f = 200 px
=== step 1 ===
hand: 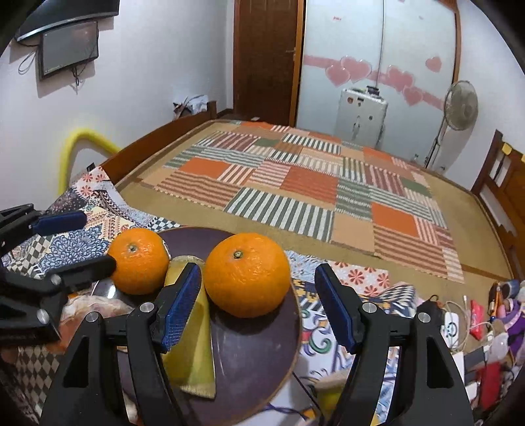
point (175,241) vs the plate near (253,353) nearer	The plate near (253,353)
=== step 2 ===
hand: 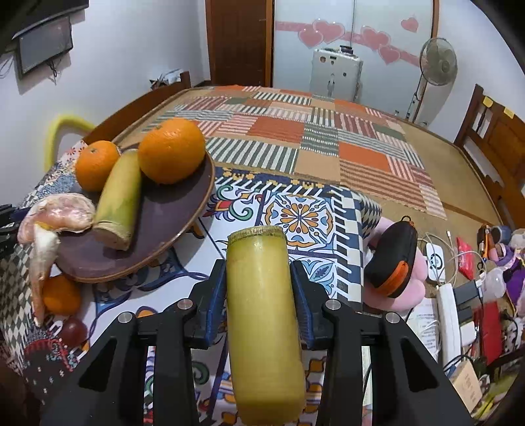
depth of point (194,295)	8.4 centimeters
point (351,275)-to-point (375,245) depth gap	19.4 centimeters
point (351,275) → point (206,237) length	11.5 centimeters
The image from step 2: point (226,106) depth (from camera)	80.3 centimeters
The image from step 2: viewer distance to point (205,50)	189.8 centimeters
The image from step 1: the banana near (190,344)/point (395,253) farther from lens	Point (395,253)
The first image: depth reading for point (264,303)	13.1 centimeters
